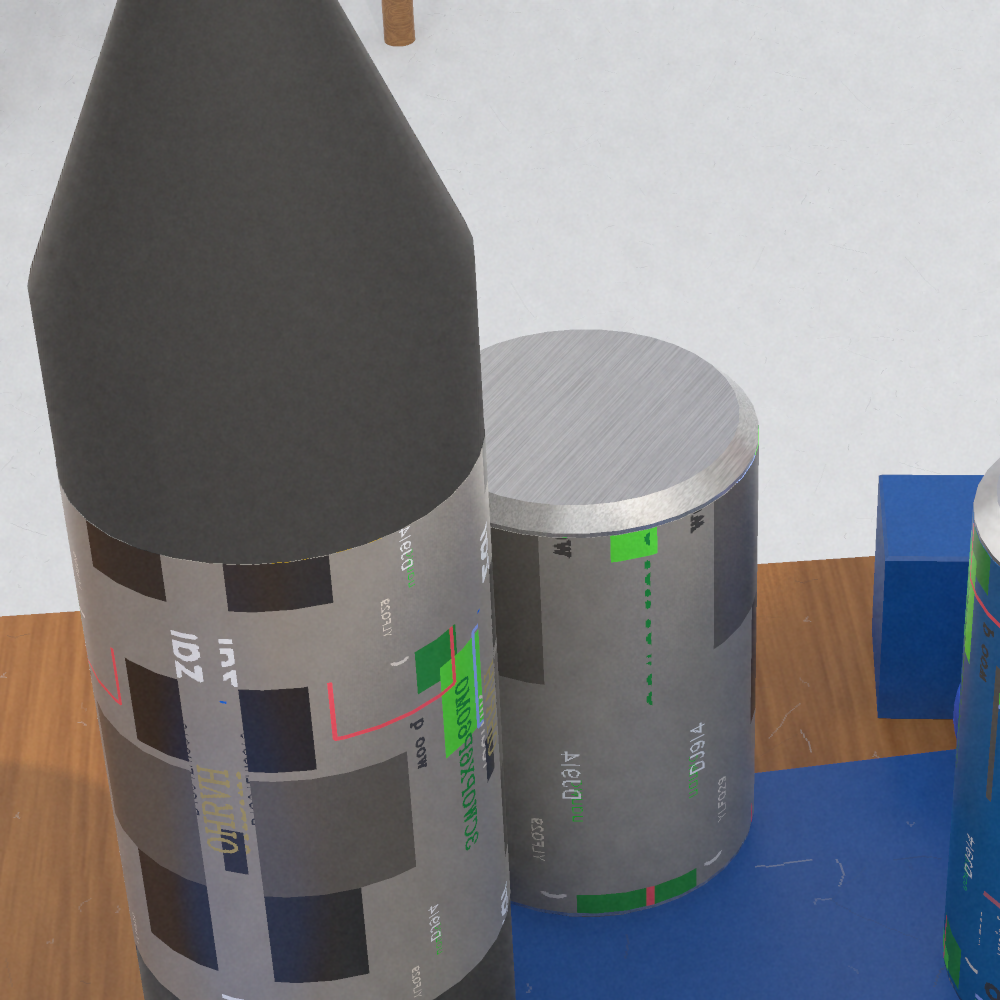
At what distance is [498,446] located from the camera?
55.0 centimetres

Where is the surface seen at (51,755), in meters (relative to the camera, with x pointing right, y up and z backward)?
(-0.107, -0.061, -0.648)

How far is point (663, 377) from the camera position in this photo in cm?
56.8

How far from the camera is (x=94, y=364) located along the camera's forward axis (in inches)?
17.29

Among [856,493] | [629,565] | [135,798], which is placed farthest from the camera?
[856,493]

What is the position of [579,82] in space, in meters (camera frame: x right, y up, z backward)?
(0.069, 0.362, -2.361)

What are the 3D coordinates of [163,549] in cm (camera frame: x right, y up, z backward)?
(-5.6, -0.8, -45.4)

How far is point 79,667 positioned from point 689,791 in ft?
0.58

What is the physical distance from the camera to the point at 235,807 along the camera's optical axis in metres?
0.48

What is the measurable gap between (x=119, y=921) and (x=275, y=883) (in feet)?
0.39

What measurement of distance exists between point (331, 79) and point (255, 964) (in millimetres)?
172

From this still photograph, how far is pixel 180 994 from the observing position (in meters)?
0.52

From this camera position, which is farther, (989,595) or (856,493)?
(856,493)

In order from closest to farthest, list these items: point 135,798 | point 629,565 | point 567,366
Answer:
point 135,798 → point 629,565 → point 567,366

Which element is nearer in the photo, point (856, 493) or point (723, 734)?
point (723, 734)

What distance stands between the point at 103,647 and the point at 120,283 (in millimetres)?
78

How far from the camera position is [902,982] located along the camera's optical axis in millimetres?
574

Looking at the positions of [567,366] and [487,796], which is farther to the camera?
[567,366]

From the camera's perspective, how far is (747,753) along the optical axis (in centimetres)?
59.3

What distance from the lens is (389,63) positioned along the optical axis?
2408 millimetres

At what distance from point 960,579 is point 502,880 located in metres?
0.15

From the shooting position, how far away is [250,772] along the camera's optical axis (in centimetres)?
47.8

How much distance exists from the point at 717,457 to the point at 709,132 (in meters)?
1.76
